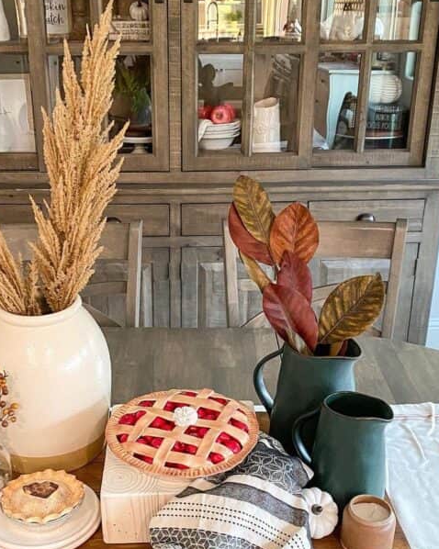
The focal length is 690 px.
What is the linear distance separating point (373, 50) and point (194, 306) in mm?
1042

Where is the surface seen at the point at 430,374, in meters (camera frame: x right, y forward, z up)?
(0.42, 1.40, -0.20)

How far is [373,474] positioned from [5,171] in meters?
1.77

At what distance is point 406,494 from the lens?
1.04 meters

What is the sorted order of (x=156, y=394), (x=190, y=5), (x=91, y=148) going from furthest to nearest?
1. (x=190, y=5)
2. (x=156, y=394)
3. (x=91, y=148)

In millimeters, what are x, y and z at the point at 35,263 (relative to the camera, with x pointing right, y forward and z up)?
(-255, 946, 15)

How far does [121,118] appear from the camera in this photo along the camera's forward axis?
7.73 ft

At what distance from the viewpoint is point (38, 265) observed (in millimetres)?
951

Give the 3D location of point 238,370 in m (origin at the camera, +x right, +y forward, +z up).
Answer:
(0.04, 1.39, -0.19)

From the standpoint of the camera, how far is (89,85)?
34.0 inches

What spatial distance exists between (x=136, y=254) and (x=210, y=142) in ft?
2.83

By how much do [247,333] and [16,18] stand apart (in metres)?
1.36

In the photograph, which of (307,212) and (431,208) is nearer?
(307,212)

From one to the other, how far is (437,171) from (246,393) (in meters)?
1.41

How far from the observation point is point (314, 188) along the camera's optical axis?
2.34m

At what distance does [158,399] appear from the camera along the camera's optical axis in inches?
40.7

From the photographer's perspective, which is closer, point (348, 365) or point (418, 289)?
point (348, 365)

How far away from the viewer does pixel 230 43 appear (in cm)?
226

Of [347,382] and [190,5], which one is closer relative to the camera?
[347,382]

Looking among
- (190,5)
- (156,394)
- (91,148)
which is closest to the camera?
(91,148)

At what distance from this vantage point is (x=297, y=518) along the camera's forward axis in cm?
87

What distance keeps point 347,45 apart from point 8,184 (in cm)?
121

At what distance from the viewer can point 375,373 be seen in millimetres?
1399
